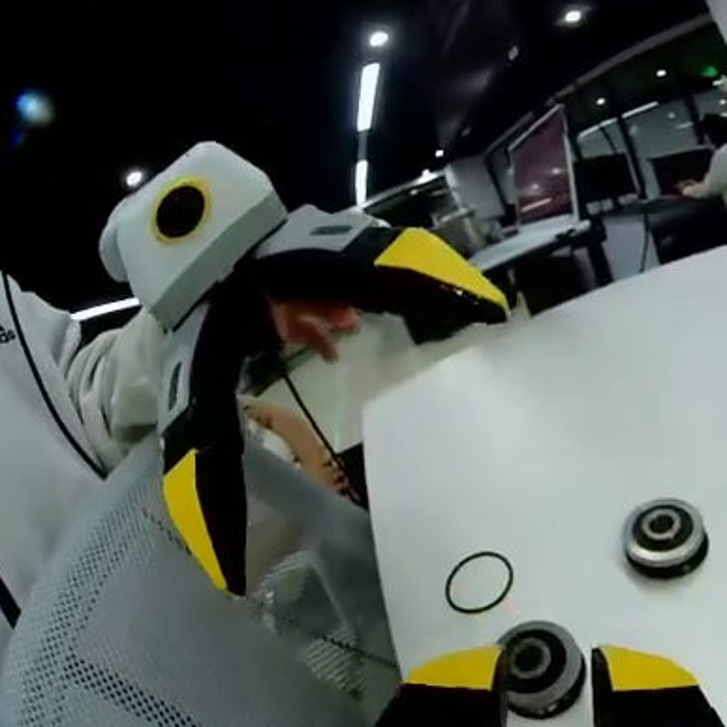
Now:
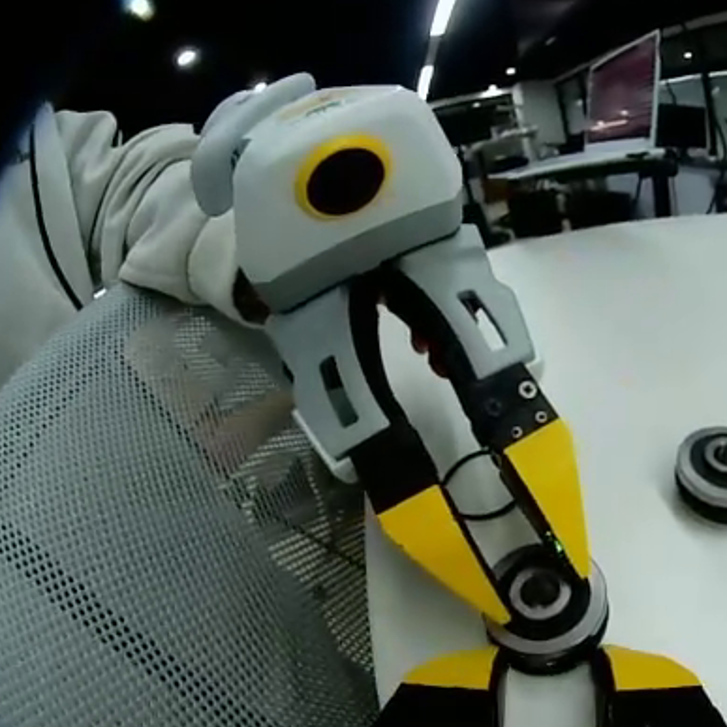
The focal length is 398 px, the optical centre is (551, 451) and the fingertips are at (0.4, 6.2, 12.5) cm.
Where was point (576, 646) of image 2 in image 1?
[565, 691]
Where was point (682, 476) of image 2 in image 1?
[629, 550]
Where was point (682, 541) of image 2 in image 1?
[640, 598]
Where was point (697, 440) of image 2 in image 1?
[635, 518]
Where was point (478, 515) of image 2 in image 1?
[476, 608]
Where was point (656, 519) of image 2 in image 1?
[618, 585]
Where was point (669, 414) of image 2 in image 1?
[617, 490]
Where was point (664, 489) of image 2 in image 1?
[618, 562]
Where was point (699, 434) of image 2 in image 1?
[636, 513]
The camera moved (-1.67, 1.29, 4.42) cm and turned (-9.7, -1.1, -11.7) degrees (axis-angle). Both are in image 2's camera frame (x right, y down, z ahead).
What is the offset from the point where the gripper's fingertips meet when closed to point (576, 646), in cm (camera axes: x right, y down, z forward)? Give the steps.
Match in image 1: (565, 691)
Lens distortion: too large to triangulate
Estimated depth: about 10.9 cm
Right of the camera: about 0.7 cm
Down from the camera: about 5.8 cm
From the fingertips = (right, down, depth) - fingertips = (0.7, 5.8, 10.9) - (0.4, 6.2, 12.5) = (0.3, -0.4, -1.6) cm
Between the fingers? yes
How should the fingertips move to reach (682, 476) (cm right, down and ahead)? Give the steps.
Match in image 1: (629, 550)
Lens distortion: small
Without the rotation = (629, 550) rotated by (9.7, 1.1, 11.7) degrees = (620, 495)
Shift in x = 620 - 682 = -62 px
Pixels from centre = 620 - 551 = 69 px
Depth = (focal length * move right - pixels from centre * move ahead) / shift = (398 * (-1.67) - 69 * 4.42) / (-62) = (-664.66 - 304.98) / (-62) = -969.64 / (-62) = 15.6 cm
Right of the camera: about 5.3 cm
Down from the camera: about 1.0 cm
From the fingertips = (right, down, depth) - fingertips = (5.3, 1.0, 15.6) - (0.4, 6.2, 12.5) = (4.9, -5.2, 3.1) cm
Between the fingers? no
